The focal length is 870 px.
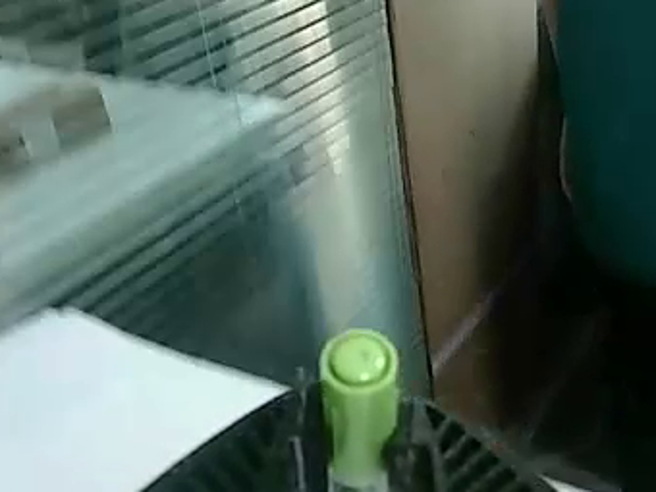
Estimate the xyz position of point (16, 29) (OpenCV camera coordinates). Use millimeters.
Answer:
(-277, -193, 819)

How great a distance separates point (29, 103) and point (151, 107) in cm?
13.5

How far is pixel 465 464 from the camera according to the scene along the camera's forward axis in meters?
0.112

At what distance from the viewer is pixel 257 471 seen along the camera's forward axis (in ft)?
0.365

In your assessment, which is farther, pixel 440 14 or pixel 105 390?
pixel 440 14

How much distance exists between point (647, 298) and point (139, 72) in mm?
584

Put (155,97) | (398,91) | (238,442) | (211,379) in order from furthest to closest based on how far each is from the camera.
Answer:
1. (398,91)
2. (155,97)
3. (211,379)
4. (238,442)

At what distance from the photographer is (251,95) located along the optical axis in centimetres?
104.0

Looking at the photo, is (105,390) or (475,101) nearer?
(105,390)

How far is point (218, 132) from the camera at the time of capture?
101.0cm

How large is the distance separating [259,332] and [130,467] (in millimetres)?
493

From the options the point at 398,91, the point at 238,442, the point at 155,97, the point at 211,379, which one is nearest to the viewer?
the point at 238,442

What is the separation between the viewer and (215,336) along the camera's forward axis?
1031 mm

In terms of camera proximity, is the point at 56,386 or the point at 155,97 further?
the point at 155,97

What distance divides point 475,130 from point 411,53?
22.0 centimetres

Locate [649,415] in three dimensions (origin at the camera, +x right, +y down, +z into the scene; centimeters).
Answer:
(38.6, 20.4, 101.1)

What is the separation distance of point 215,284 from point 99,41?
0.296m

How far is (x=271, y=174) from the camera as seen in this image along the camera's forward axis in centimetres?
107.7

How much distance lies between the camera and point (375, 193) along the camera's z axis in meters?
1.229

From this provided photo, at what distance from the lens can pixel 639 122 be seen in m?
0.789

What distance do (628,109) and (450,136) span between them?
57.2cm

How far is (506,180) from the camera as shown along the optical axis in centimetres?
151.2

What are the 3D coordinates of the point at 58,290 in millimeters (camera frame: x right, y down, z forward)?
(-264, 44, 882)
